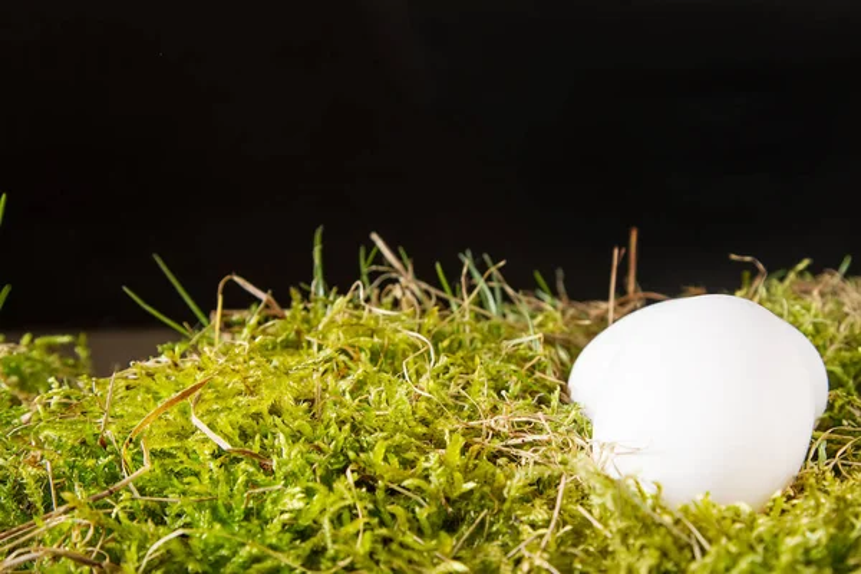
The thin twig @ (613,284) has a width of 0.001 m.
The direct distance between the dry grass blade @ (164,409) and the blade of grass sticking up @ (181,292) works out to 0.074 m.
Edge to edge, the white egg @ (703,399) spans 0.048 m.
